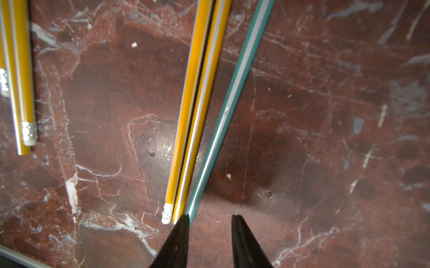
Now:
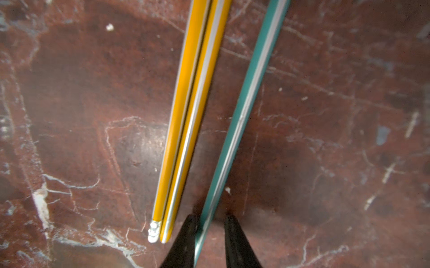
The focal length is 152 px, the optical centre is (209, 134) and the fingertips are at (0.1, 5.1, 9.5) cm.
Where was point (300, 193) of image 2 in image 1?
[291, 178]
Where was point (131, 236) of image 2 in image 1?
[146, 219]
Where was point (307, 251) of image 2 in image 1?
[301, 233]
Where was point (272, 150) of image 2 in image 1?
[265, 140]
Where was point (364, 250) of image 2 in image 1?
[353, 232]
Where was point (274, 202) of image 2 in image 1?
[269, 187]
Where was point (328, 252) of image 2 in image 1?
[320, 234]
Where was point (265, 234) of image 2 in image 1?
[263, 217]
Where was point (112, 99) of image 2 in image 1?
[134, 101]
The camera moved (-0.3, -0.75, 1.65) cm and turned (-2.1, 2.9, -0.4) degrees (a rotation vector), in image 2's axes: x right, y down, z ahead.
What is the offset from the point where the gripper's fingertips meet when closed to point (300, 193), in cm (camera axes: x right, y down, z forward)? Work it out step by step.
Same point in image 1: (291, 178)
Lens distortion: small
With the camera's turn undone = (291, 178) rotated by (2.1, -2.9, 0.4) degrees = (280, 172)
Shift in y = 172 - 193 = -21 px
Pixels from centre = 172 - 134 = 38 px
Depth = (focal length · move down - pixels from centre · move ahead) / shift = (152 · (-0.75) - 38 · 1.65) / (-21) = (-114 - 62.7) / (-21) = -176.7 / (-21) = 8.4 cm
Right of the camera ≈ 5.0 cm
Down from the camera ≈ 3.1 cm
Offset = (right, down, depth) - fingertips = (5.0, 3.1, 8.4) - (0.1, 5.1, 9.5) = (4.9, -2.0, -1.1) cm
Is that point where the fingertips would close? no
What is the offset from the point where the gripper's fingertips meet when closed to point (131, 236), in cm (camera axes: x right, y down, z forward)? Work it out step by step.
Same point in image 1: (146, 219)
Lens distortion: small
With the camera's turn undone = (146, 219) rotated by (2.1, -2.9, 0.4) degrees = (138, 213)
Shift in y = 213 - 236 = -23 px
Pixels from centre = 213 - 134 = 79 px
Depth = (focal length · move down - pixels from centre · move ahead) / shift = (152 · (-0.75) - 79 · 1.65) / (-23) = (-114 - 130.35) / (-23) = -244.35 / (-23) = 10.6 cm
Right of the camera ≈ -5.5 cm
Down from the camera ≈ 6.7 cm
Offset = (right, down, depth) - fingertips = (-5.5, 6.7, 10.6) - (0.1, 5.1, 9.5) = (-5.6, 1.6, 1.1) cm
Is that point where the fingertips would close? no
